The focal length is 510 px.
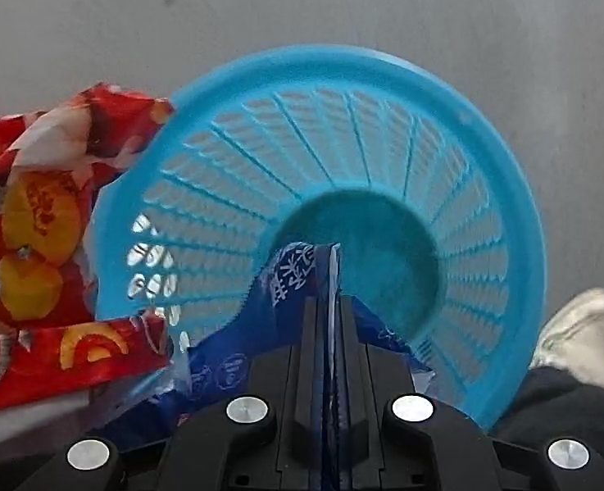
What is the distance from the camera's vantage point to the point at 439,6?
49.8cm

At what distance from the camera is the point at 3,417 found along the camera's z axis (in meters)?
0.128

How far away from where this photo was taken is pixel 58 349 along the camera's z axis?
14.6 cm

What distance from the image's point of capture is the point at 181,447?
74 millimetres

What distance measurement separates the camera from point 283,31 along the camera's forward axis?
0.536 meters

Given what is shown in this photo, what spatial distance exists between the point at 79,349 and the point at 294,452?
0.102 meters

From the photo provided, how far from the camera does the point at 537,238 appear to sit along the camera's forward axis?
0.238 meters

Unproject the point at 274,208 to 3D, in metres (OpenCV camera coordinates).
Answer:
(-0.026, -0.035, 0.482)

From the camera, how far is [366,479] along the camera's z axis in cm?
7.3

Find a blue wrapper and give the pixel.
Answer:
(234, 352)

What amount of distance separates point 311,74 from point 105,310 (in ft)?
0.624

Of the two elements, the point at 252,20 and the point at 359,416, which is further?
the point at 252,20

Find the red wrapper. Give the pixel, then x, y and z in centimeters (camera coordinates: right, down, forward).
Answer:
(39, 261), at (-8.5, 0.7, 14.9)

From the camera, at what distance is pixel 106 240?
0.300 meters

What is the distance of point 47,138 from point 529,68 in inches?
19.21

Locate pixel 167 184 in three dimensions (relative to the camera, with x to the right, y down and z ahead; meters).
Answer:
(-0.090, -0.039, 0.328)

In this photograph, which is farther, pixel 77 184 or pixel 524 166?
pixel 524 166

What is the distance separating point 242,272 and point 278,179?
0.332 ft

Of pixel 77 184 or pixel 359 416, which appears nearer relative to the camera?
pixel 359 416
